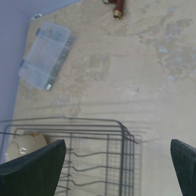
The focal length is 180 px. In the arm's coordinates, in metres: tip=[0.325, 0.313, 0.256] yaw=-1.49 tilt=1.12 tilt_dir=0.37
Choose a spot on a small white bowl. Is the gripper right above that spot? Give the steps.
Small white bowl: at (25, 144)
Spot straight below the gripper: (179, 150)
Error right in the picture ~ -0.361 m
Error up in the picture ~ 0.019 m
Picture right, in the arm's axes = (cos(yaw), sin(yaw)) = (cos(-1.49), sin(-1.49)) = (0.081, -0.997)
Picture up, in the arm's axes = (-sin(yaw), cos(yaw)) = (0.997, 0.081)
Move = error right * picture right + error up * picture up = -0.361 * (0.081, -0.997) + 0.019 * (0.997, 0.081) = (-0.010, 0.361) m
New position = tip + move = (0.325, 0.313) + (-0.010, 0.361) = (0.315, 0.674) m
Distance to move = sqrt((-0.010)**2 + 0.361**2) = 0.361 m
Lined up (within 0.02 m)? 0.361 >= 0.02, so no
